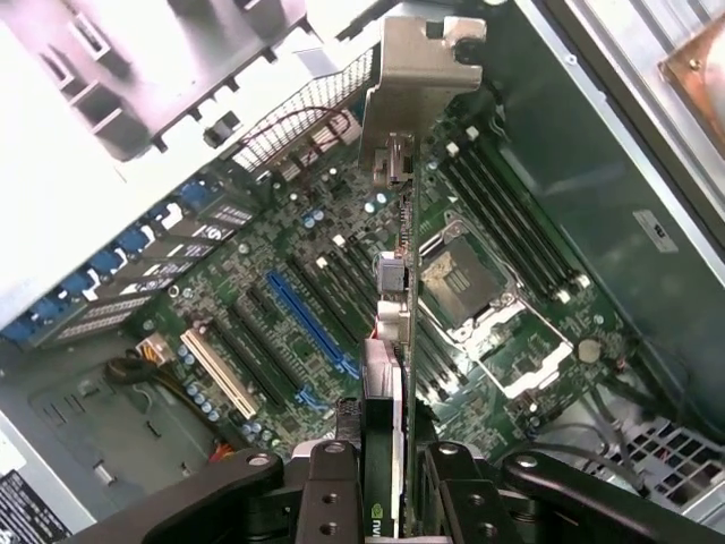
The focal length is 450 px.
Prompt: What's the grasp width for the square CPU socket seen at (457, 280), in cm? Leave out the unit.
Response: 4.7

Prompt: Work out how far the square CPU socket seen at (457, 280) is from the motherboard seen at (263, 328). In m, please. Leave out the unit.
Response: 0.163

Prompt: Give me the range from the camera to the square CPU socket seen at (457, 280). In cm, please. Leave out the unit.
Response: 36.6

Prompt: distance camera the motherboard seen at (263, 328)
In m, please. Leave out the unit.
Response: 0.366

